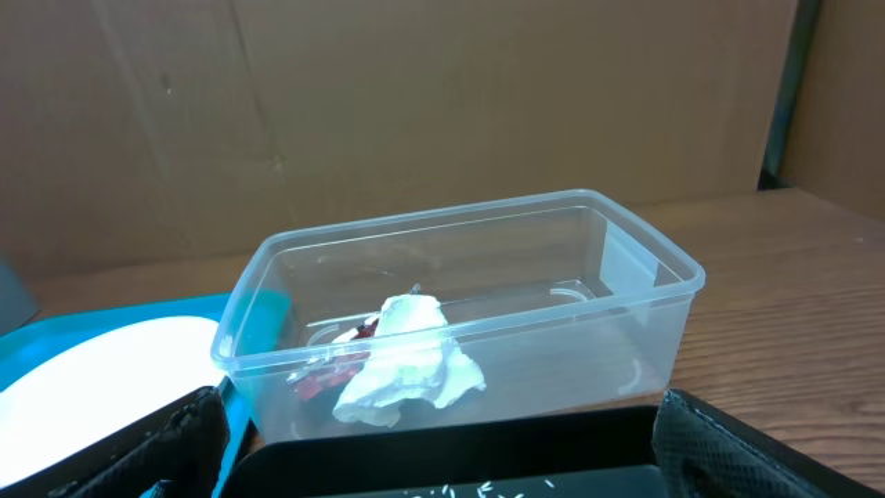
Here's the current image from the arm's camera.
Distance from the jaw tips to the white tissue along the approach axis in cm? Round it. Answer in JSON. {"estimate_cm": 16}
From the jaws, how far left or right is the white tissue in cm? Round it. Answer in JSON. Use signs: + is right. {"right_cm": -1}
